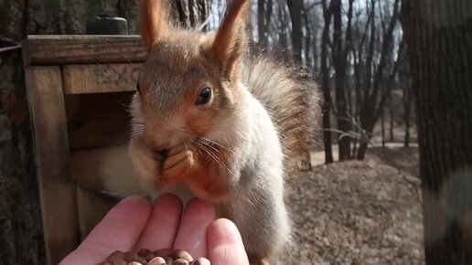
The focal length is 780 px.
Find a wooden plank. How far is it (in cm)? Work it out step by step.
Position in the image: (82, 49)
Edge pixels: (23, 49), (144, 49)
Apparent span = 144 - 23 = 121 px
Real span ≈ 14.0 cm
Depth = focal length · real span / apparent span = 780 · 14.0 / 121 = 90.2 cm
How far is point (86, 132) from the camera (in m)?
1.07
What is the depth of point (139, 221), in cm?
89.4
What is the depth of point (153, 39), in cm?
91.6
